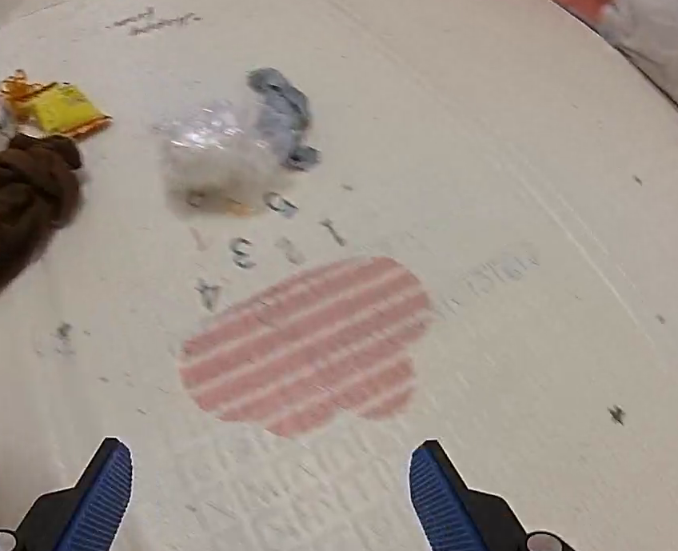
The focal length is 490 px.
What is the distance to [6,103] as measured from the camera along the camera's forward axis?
362mm

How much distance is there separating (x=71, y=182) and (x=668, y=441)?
46.2 cm

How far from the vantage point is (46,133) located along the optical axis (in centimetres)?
35.9

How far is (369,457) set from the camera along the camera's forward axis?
25.5 cm

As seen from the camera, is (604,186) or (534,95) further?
(534,95)

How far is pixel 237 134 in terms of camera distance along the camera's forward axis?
31.6 centimetres

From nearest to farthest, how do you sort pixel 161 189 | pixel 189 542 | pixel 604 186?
pixel 189 542
pixel 161 189
pixel 604 186

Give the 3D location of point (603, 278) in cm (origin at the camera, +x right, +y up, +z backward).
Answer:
(20.4, 0.2, -34.0)

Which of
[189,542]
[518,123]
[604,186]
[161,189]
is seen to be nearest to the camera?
[189,542]

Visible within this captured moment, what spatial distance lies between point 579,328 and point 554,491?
116mm

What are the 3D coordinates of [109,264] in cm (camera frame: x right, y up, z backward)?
(-15.5, 1.0, -31.1)

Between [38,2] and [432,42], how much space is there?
0.570 metres

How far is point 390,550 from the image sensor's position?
226mm

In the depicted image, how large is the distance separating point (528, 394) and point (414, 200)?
162mm

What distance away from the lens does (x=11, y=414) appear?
0.797ft

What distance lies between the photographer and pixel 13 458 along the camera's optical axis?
22.8cm

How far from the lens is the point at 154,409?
0.257 meters

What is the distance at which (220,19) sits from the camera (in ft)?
1.661

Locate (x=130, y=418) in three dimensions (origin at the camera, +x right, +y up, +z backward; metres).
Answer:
(-0.117, -0.080, -0.252)

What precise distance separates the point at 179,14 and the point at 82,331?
0.423 meters

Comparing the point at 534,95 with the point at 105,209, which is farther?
the point at 534,95

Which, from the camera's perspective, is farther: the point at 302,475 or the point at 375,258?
the point at 375,258

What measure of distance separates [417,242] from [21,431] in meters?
0.287
